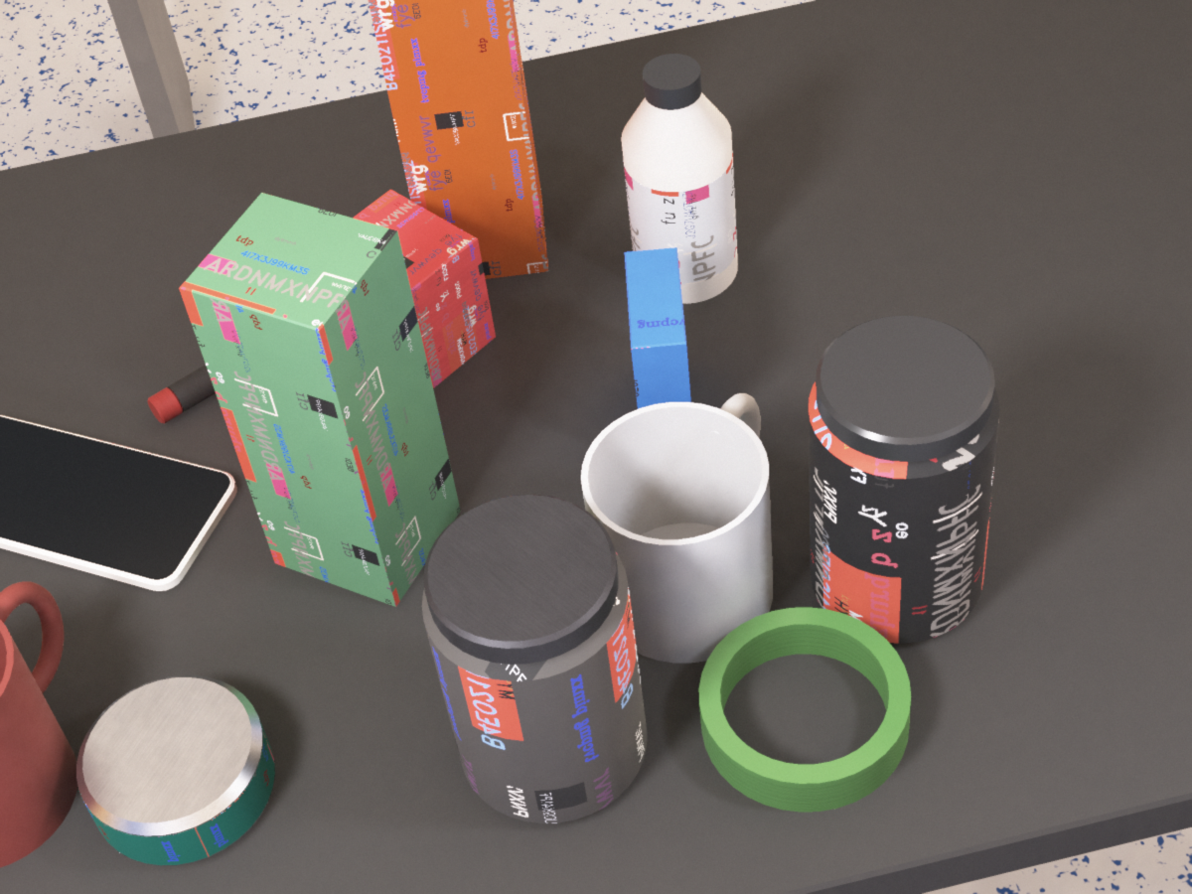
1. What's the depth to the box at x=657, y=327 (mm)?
947
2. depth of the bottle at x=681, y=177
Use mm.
1011
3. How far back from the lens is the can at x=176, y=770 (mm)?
865
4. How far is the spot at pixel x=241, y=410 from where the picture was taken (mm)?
888
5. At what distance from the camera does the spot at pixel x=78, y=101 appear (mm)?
2560
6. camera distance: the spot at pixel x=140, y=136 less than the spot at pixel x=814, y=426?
no
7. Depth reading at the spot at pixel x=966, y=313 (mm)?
1056
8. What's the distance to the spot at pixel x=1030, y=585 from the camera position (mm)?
932
